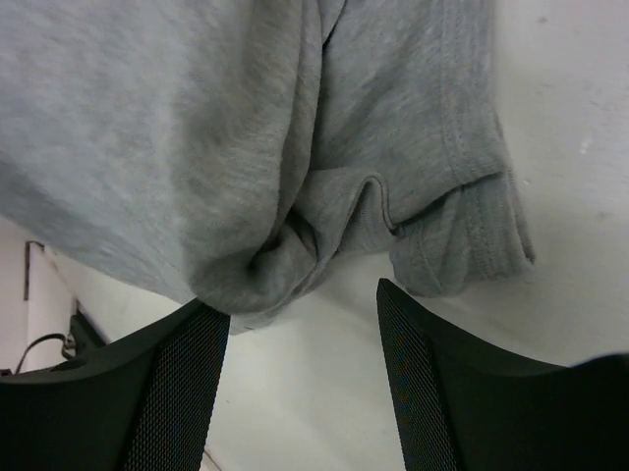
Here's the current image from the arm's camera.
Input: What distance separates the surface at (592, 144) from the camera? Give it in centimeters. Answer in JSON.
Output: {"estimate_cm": 11.4}
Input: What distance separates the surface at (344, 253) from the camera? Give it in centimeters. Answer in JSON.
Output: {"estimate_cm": 17.1}
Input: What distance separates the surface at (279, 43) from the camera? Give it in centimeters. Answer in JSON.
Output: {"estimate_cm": 13.4}
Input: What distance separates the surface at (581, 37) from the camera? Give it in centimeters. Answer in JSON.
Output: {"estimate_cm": 11.4}
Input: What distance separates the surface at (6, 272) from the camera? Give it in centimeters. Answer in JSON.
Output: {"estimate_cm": 55.7}
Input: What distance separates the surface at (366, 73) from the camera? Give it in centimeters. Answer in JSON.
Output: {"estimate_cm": 14.7}
